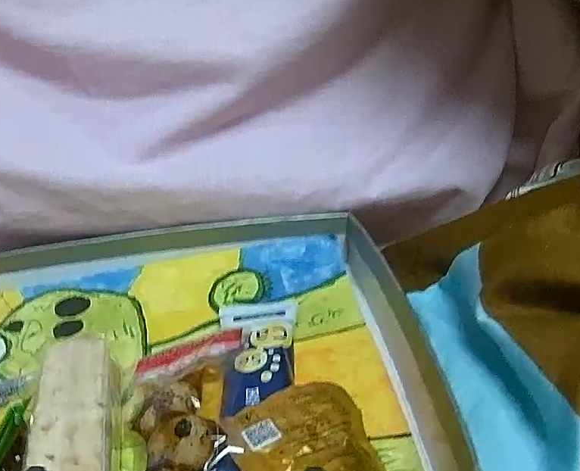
1. Pick the farther one: the point at (372,249) or the point at (450,48). Reply in plain English.
The point at (450,48), by depth.
2. Pick the farther one: the point at (374,55) or the point at (147,459). Reply in plain English.
The point at (374,55), by depth.
3. Pick the farther one: the point at (471,235) or the point at (518,396). Reply in plain English.
The point at (471,235), by depth.
4. More than 20 cm between the camera and the point at (257,376)? True or false?
True.
5. Can you estimate how far the point at (374,55) is from the point at (471,235)? Reply in plain English.
16.7 cm or so.
6. What's the length of the vector from the point at (450,48) to the point at (372,249)? Reply in plain English.
About 20.6 cm apart.
